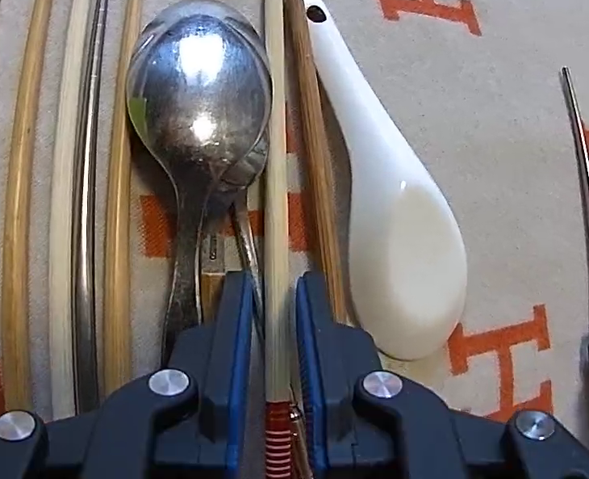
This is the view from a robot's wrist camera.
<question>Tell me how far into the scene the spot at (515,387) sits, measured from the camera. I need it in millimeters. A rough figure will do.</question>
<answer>159</answer>
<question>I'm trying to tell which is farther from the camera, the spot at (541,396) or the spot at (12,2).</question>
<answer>spot at (541,396)</answer>
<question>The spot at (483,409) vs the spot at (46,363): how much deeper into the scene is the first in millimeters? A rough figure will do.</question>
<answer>38</answer>
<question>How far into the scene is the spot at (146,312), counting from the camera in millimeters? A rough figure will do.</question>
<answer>126</answer>
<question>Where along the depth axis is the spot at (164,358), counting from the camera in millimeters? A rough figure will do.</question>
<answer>122</answer>
